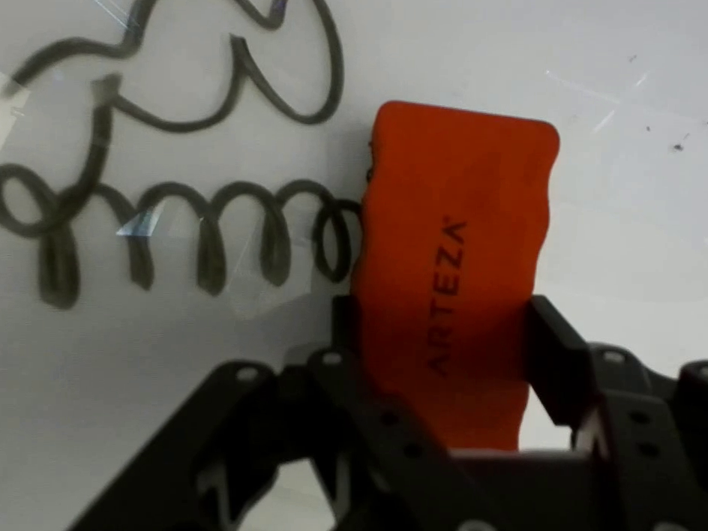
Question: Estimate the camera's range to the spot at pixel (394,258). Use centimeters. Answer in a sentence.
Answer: The camera is separated from the spot at pixel (394,258) by 15.6cm.

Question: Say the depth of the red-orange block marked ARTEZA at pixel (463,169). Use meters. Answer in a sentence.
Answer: The red-orange block marked ARTEZA at pixel (463,169) is at a depth of 0.157m.

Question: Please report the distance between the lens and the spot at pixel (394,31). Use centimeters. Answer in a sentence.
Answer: Seen from the camera, the spot at pixel (394,31) lies at a depth of 19.3cm.

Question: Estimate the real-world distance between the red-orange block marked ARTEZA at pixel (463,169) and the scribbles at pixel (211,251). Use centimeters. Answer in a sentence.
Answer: The straight-line distance between the red-orange block marked ARTEZA at pixel (463,169) and the scribbles at pixel (211,251) is 8.0cm.

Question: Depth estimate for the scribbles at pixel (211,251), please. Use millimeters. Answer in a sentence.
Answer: The scribbles at pixel (211,251) lies at roughly 170mm from the camera.

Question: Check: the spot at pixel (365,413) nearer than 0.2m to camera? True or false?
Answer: true

